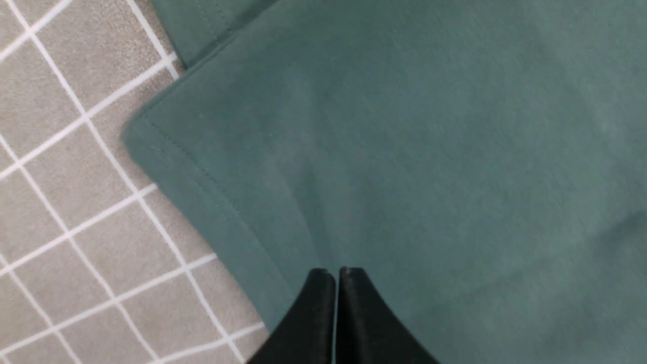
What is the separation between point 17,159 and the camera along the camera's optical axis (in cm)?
21.2

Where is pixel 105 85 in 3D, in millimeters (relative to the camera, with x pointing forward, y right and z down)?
(188, -90, -42)

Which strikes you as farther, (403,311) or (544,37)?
(403,311)

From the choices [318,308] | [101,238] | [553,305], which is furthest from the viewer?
[101,238]

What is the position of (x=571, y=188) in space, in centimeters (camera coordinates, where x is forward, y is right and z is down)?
(15.8, 8.4, 0.0)

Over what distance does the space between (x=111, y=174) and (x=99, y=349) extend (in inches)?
4.00

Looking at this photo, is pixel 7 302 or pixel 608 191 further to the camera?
pixel 7 302

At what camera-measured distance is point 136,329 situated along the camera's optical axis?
9.05 inches

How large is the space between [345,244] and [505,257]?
0.200 ft

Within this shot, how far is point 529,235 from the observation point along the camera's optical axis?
16.7cm

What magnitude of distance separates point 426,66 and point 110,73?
0.125m

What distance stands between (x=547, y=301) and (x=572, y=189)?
0.046 metres

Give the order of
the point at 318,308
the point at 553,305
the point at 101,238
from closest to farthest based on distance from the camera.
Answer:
1. the point at 318,308
2. the point at 553,305
3. the point at 101,238

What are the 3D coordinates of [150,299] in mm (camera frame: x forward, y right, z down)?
(221, -85, 54)

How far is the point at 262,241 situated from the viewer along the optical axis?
0.641 ft

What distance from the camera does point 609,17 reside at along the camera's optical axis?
0.445 feet

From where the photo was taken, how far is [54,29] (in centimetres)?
18.5

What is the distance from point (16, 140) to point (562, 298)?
0.240 meters

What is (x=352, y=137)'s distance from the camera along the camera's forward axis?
16.9 centimetres

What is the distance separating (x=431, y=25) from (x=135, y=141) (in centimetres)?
12.8

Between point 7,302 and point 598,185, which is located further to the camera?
point 7,302

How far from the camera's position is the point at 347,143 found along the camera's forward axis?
0.170 m

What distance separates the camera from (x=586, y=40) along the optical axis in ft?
0.457
